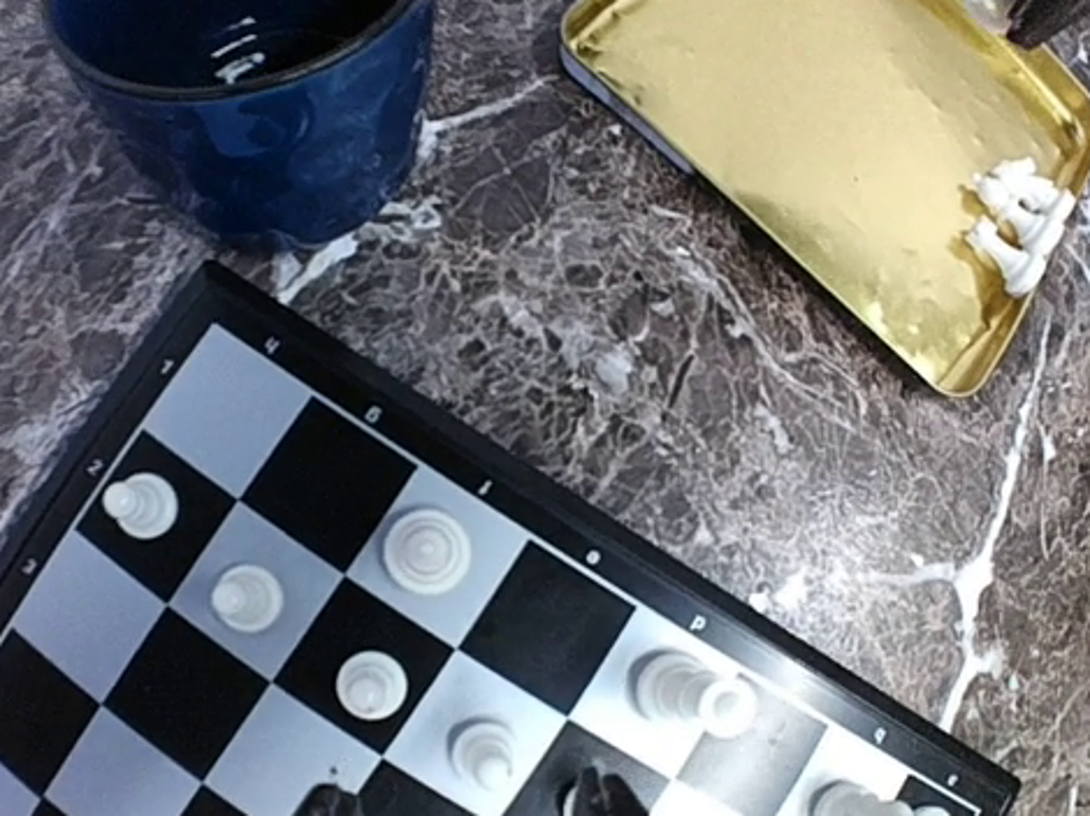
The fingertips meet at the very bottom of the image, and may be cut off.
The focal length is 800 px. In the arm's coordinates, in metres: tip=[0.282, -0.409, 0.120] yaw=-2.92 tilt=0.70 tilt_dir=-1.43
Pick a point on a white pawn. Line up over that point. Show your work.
White pawn: pixel (483, 754)
Where the gripper would land: (446, 725)
Gap right in the picture ≈ 0.009 m
Gap up in the picture ≈ -0.007 m
Picture right, in the arm's axes = (cos(yaw), sin(yaw)) = (cos(-2.92), sin(-2.92)) = (-0.976, -0.220)
Picture up, in the arm's axes = (-sin(yaw), cos(yaw)) = (0.220, -0.976)
Move = gap right · picture right + gap up · picture up = 0.009 · (-0.976, -0.220) + (-0.007) · (0.220, -0.976) = (-0.010, 0.005) m
New position = tip + move = (0.282, -0.409) + (-0.010, 0.005) = (0.272, -0.404) m
Length of the move = √((-0.010)² + 0.005²) = 0.011 m
Lined up to begin with (within 0.02 m)? 0.011 < 0.02, so yes
